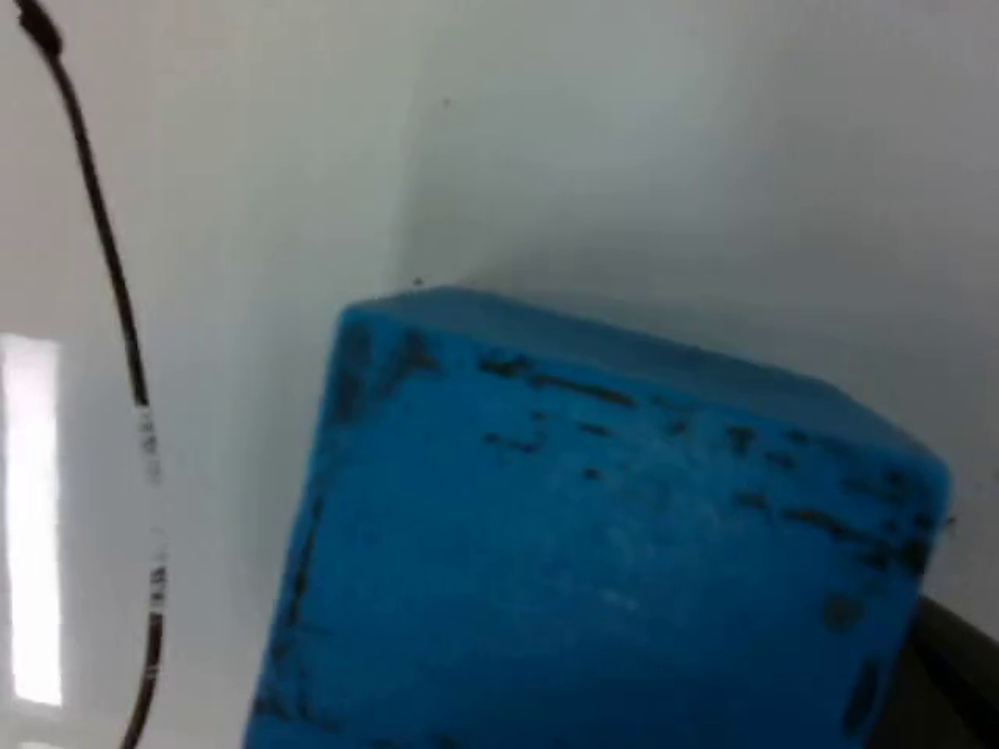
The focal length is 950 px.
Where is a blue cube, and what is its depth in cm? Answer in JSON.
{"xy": [581, 534], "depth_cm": 7.7}
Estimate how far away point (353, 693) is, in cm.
8.2
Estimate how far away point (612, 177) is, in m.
0.120
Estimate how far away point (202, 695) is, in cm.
13.9
